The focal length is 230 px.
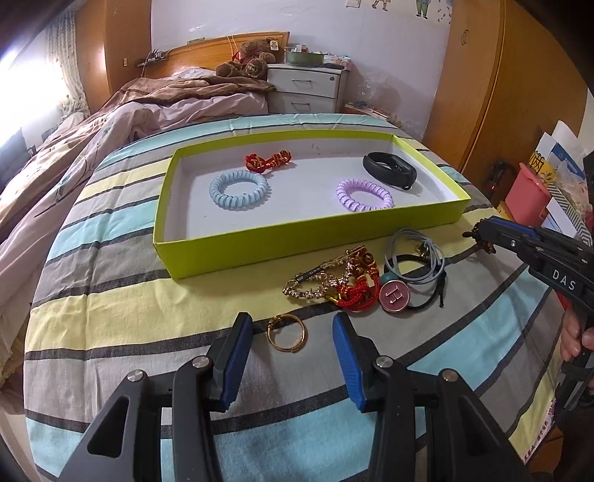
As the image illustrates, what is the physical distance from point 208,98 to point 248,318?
3.482 feet

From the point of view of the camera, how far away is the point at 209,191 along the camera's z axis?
0.615ft

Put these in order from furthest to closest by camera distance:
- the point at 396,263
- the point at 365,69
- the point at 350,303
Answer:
the point at 365,69 > the point at 396,263 > the point at 350,303

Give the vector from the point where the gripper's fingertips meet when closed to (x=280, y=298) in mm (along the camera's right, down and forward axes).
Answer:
(-8, -11, 6)

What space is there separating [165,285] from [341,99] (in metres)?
1.38

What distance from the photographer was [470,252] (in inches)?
6.91

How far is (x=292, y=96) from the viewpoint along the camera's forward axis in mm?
1003

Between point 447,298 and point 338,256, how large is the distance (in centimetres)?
9.0

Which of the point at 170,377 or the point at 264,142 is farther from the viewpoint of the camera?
the point at 264,142

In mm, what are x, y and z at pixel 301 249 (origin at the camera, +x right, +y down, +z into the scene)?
(5, -7, 154)

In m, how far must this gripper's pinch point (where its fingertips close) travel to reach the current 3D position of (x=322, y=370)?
0.04

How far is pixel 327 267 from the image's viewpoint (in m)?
0.15

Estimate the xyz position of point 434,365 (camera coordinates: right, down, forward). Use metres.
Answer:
(0.086, 0.065, 0.110)

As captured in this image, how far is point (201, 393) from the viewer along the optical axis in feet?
0.20

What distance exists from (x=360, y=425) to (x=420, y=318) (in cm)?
7.9

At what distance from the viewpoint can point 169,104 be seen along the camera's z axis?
2.123ft

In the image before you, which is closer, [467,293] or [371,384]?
[371,384]

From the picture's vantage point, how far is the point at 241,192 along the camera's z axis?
198 mm

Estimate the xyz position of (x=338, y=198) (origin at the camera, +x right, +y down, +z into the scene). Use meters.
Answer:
(0.040, -0.056, 0.200)

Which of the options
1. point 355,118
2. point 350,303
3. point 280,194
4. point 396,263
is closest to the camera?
point 350,303

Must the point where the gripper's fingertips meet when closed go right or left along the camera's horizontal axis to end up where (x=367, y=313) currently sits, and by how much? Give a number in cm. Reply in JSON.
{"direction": "right", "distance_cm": 4.5}

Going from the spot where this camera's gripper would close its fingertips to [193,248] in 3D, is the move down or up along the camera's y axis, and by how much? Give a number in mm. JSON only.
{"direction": "up", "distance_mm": 41}

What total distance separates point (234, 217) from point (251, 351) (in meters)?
0.11

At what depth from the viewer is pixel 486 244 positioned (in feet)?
0.50

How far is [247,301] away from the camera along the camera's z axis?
0.439 ft

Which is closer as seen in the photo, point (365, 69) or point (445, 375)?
point (445, 375)

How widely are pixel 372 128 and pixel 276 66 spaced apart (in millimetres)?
957
